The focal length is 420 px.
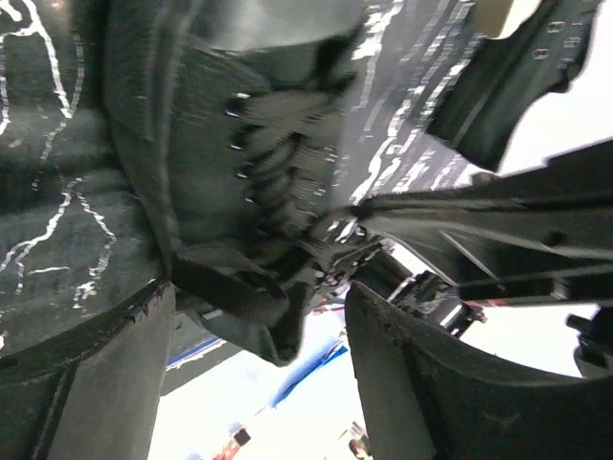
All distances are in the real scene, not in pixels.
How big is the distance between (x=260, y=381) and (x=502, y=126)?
45.8 cm

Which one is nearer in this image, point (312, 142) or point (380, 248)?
point (312, 142)

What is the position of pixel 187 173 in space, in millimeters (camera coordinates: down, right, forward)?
(-20, -42, 142)

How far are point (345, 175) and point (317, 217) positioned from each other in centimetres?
15.0

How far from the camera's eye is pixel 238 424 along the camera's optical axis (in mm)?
729

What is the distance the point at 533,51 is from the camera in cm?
35.8

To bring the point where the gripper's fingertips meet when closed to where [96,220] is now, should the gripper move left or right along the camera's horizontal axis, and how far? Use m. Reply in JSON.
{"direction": "left", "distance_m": 0.070}

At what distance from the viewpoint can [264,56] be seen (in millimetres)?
120

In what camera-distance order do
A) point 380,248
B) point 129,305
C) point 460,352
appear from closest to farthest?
1. point 460,352
2. point 129,305
3. point 380,248

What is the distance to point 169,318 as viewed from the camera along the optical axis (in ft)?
0.432

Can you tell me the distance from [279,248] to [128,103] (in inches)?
3.35

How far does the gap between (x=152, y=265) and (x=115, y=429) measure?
0.464 ft

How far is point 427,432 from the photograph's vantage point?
7.2 centimetres

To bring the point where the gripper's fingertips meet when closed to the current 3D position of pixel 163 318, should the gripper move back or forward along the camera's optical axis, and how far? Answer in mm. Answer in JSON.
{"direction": "back", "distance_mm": 26}

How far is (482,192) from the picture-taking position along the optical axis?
0.199 metres

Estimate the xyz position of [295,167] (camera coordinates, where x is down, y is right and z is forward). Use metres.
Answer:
(-0.024, -0.005, 0.162)

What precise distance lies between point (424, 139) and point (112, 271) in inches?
13.15

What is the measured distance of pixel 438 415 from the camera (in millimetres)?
68

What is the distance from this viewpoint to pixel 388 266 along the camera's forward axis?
525mm

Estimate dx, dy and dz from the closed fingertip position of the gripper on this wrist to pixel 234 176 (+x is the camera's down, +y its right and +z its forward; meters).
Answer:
(-0.039, -0.010, 0.008)

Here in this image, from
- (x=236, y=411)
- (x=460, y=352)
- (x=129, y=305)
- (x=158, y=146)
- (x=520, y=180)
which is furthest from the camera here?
(x=236, y=411)

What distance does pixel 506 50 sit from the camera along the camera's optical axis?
362 mm

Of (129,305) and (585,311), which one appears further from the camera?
(585,311)

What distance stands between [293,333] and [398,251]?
330 mm

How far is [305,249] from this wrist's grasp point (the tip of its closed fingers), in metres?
0.037

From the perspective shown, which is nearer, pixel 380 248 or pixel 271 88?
pixel 271 88

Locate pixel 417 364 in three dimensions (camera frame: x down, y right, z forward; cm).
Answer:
(2.5, 2.0, 7.8)
